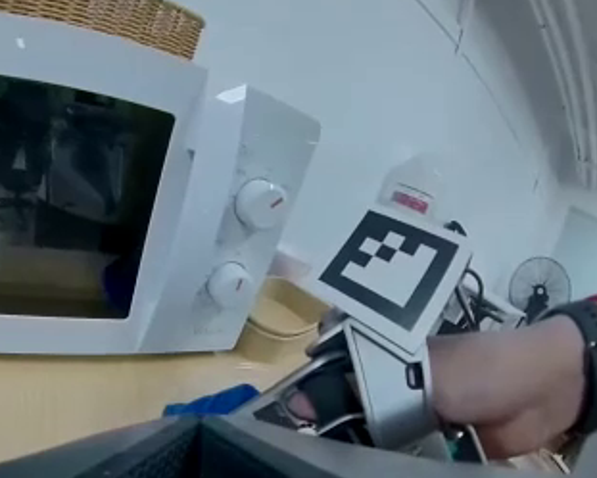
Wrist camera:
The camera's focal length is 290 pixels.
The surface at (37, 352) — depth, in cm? 15.6 centimetres
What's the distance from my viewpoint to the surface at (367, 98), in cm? 146.5 centimetres
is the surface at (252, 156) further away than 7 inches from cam yes
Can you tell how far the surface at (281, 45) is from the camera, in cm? 111.6 centimetres
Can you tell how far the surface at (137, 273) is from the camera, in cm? 19.5 centimetres
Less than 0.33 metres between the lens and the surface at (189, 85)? yes
